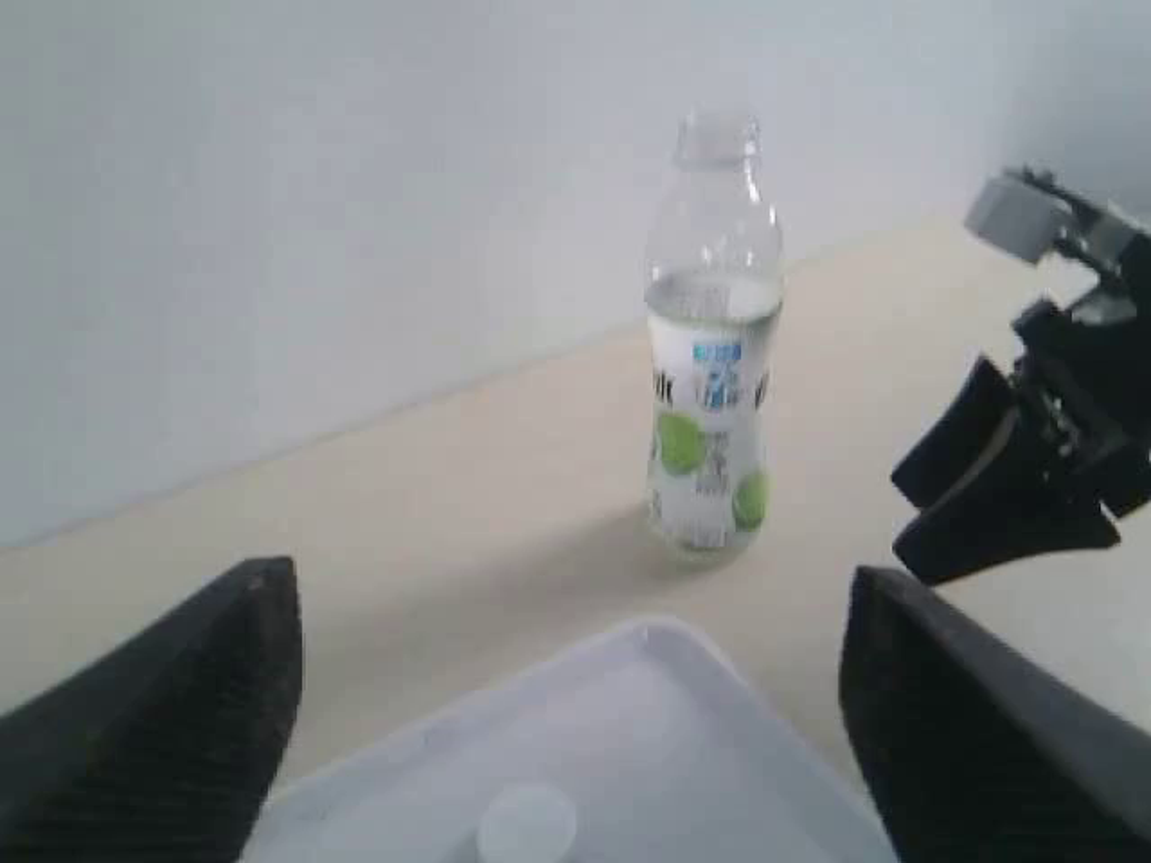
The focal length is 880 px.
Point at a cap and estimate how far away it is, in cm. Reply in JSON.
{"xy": [527, 827], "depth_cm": 34.1}
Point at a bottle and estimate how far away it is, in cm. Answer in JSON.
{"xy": [714, 385], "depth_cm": 38.7}
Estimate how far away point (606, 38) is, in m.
0.571
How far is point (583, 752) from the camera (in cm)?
37.3
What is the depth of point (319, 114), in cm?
50.6
